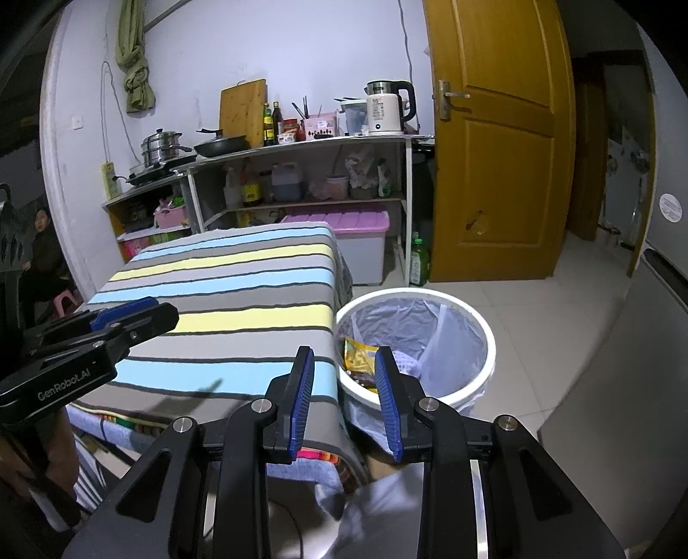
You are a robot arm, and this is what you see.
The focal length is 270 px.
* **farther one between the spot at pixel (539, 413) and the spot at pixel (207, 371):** The spot at pixel (539, 413).
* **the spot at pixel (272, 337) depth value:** 30.9 cm.
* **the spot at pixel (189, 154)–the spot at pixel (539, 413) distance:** 207.1 cm.
